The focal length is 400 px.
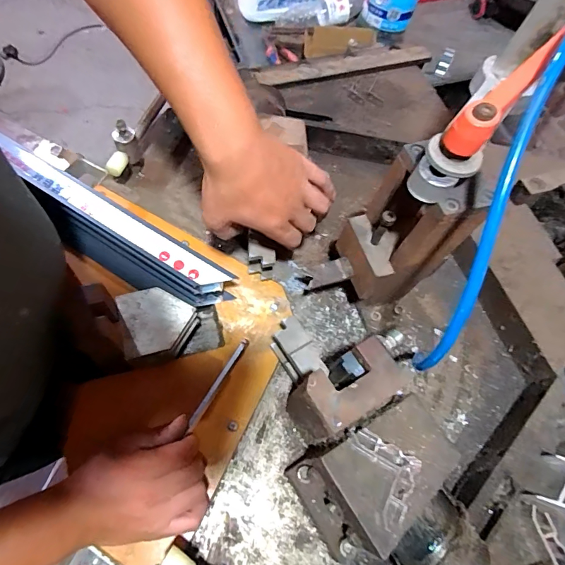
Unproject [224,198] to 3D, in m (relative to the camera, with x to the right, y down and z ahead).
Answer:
(-0.054, -0.075, 0.349)

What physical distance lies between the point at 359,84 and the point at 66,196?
1.510 ft

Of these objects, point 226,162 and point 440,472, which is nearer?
point 226,162

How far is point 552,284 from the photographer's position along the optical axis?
20.10 inches

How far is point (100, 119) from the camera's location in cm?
190.4

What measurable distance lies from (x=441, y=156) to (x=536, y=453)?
0.312 meters

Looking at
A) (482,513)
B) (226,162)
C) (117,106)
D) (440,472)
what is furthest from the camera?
(117,106)

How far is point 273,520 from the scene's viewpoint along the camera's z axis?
40.5 centimetres

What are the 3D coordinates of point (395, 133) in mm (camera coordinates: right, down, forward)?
(156, -213, 587)

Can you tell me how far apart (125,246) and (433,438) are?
0.378 meters

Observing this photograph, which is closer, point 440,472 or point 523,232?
point 440,472

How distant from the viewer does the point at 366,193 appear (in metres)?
0.600

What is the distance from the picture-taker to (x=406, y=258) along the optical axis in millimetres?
389

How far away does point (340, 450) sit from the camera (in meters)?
0.351

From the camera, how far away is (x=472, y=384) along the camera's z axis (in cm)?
49.7

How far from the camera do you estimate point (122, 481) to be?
1.101ft

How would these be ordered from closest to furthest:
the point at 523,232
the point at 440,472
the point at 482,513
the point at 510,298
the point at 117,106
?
the point at 440,472, the point at 482,513, the point at 510,298, the point at 523,232, the point at 117,106

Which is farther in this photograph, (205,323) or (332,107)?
(332,107)

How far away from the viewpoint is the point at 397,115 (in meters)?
0.612

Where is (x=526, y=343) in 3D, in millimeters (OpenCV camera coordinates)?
(274, 69, 498)

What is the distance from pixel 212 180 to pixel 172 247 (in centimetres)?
13.4

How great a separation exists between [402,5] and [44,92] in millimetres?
1996

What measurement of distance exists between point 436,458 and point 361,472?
66 mm
